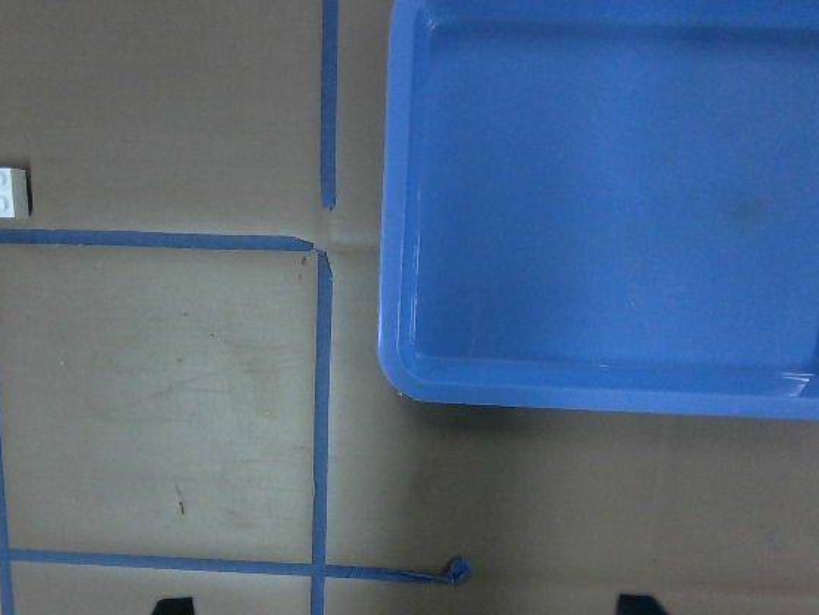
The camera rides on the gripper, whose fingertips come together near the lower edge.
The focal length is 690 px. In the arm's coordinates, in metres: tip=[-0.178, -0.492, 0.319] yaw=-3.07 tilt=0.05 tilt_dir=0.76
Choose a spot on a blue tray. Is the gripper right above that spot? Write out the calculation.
Blue tray: at (603, 229)
Where the gripper would land: (395, 379)
Error right in the picture ≈ 0.140 m
Error up in the picture ≈ 0.093 m
Picture right, in the arm's axes = (cos(yaw), sin(yaw)) = (cos(-3.07), sin(-3.07)) = (-0.997, -0.072)
Picture up, in the arm's axes = (-sin(yaw), cos(yaw)) = (0.072, -0.997)
Move = error right * picture right + error up * picture up = 0.140 * (-0.997, -0.072) + 0.093 * (0.072, -0.997) = (-0.133, -0.103) m
Target = tip + move = (-0.178, -0.492) + (-0.133, -0.103) = (-0.311, -0.595) m
Distance to move = sqrt((-0.133)^2 + (-0.103)^2) = 0.168 m
Lined up (within 0.02 m)? 0.168 >= 0.02, so no
